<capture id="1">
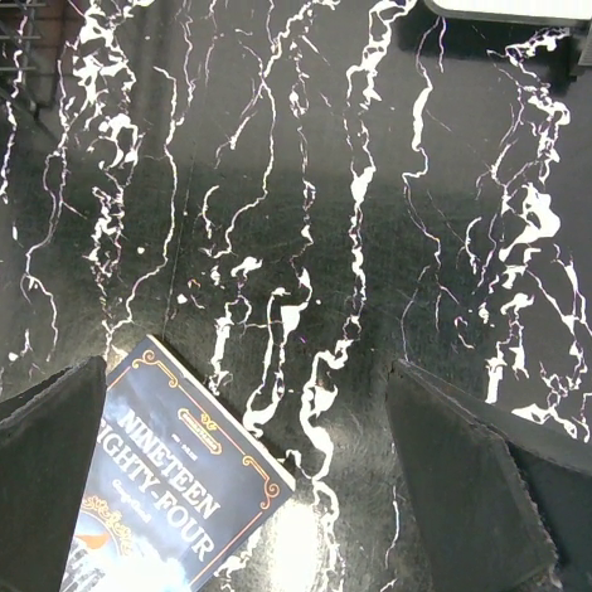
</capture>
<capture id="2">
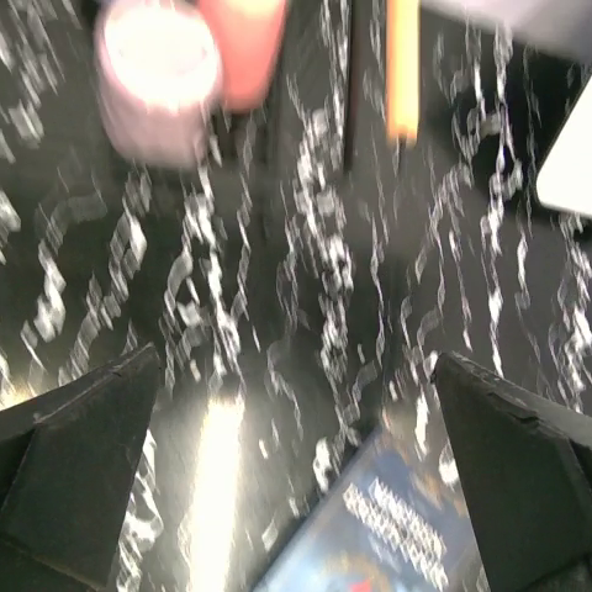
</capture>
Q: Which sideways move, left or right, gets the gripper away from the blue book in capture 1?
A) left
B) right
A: B
